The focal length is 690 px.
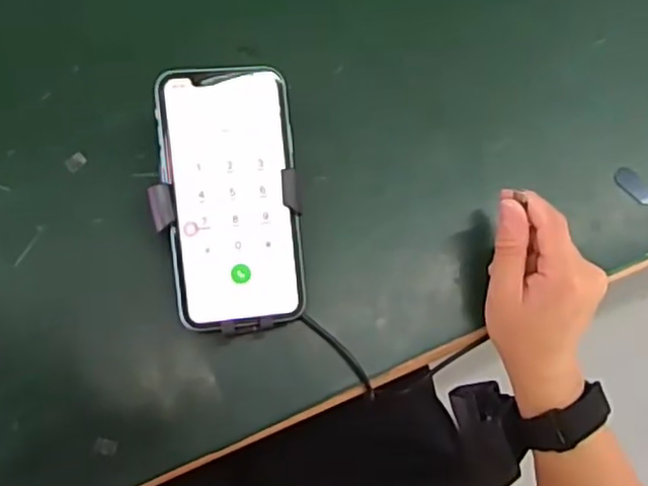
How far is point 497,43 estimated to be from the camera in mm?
481

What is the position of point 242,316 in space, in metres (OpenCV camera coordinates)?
(-0.048, 0.044, 0.403)

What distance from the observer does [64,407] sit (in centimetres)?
40.9

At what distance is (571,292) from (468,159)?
0.120 metres

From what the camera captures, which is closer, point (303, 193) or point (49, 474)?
point (49, 474)

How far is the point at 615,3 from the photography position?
511 mm

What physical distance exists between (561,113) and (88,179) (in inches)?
12.46

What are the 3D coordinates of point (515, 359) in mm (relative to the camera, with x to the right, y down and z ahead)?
(119, 73, 421)

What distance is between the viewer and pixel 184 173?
1.305 feet

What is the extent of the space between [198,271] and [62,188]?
10.6 centimetres

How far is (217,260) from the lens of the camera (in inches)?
15.78

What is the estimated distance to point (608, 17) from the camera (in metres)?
0.502

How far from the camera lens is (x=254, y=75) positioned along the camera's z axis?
0.403m

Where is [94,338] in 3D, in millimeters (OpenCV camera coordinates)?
(-141, 59, 419)

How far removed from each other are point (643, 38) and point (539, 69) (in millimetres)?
94

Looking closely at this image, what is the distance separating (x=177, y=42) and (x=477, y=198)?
22.5 centimetres

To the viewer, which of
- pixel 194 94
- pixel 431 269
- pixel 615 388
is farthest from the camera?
pixel 615 388

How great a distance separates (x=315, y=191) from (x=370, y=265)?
0.199ft

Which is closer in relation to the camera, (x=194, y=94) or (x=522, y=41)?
(x=194, y=94)

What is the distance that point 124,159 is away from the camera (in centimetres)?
43.7

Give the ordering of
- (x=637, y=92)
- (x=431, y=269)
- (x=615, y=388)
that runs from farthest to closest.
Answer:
(x=615, y=388), (x=637, y=92), (x=431, y=269)

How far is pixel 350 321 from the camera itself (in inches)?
17.25
